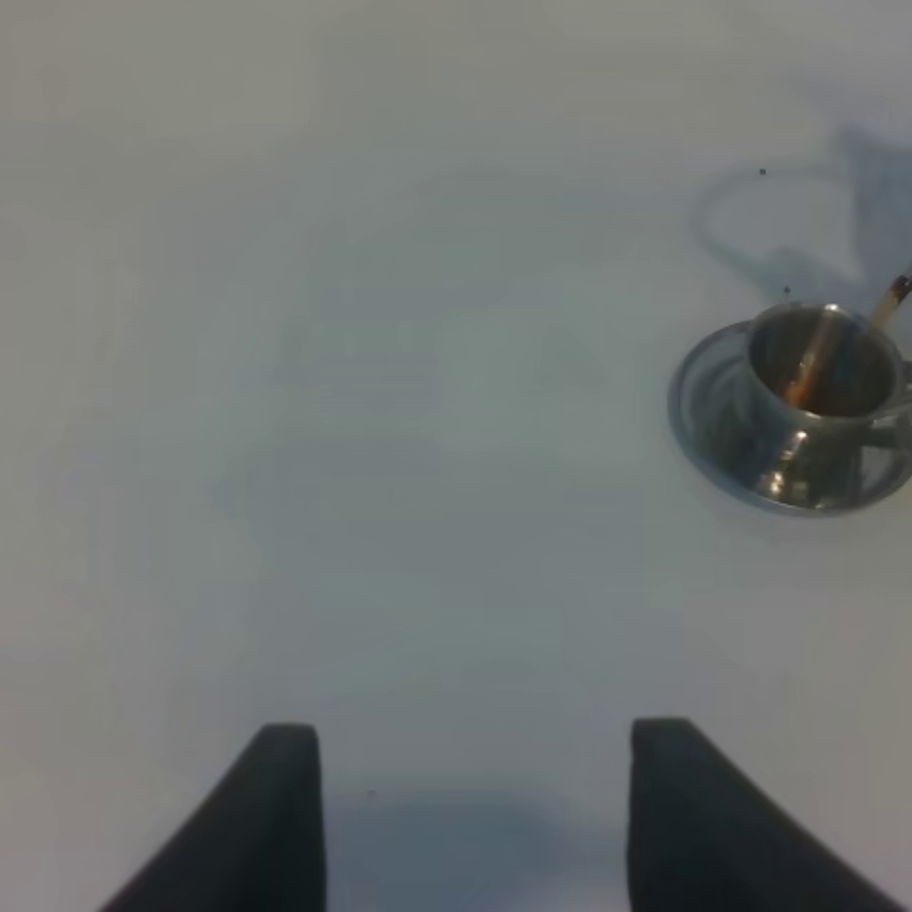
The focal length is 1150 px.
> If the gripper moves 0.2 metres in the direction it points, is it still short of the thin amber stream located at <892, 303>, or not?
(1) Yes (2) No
(1) Yes
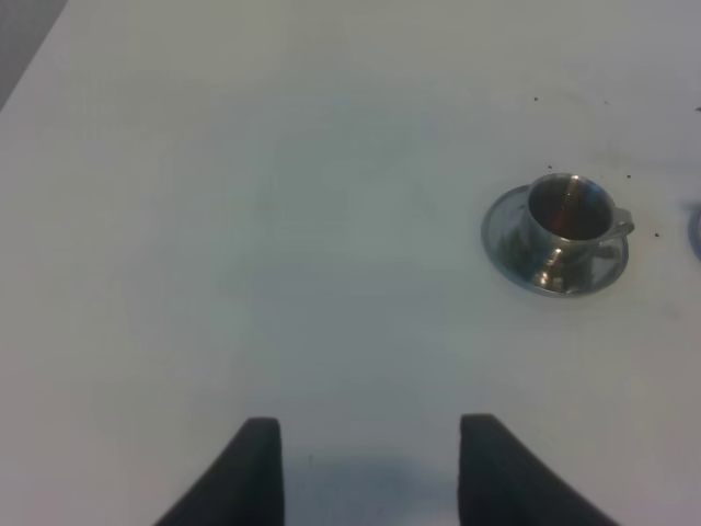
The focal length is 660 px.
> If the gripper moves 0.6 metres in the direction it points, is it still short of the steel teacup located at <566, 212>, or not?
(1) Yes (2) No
(2) No
